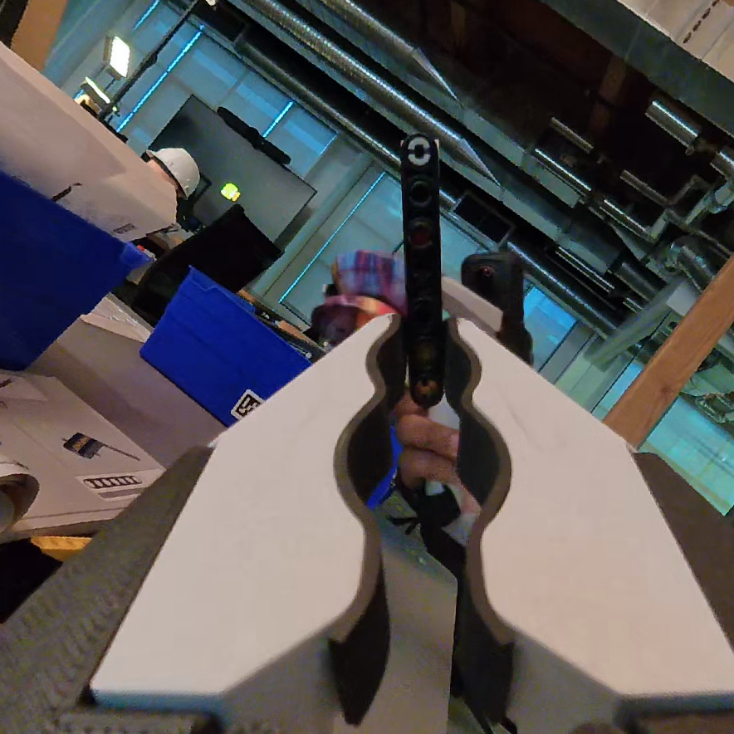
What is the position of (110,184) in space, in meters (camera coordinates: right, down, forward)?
(-0.127, -0.091, 0.359)

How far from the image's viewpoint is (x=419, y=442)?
39.8cm

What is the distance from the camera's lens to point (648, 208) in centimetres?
468.6

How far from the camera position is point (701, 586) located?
2.77 inches

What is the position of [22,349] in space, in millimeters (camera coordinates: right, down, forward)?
(-195, -8, 410)

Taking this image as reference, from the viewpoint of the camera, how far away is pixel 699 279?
162.47 inches

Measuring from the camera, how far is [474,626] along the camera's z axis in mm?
73

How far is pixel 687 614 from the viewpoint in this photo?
6.8 cm

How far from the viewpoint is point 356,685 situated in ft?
0.235

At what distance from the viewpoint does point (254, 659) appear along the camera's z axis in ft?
0.221

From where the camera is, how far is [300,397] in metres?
0.107

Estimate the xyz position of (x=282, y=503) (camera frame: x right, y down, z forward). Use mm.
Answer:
(-10, 18, 87)
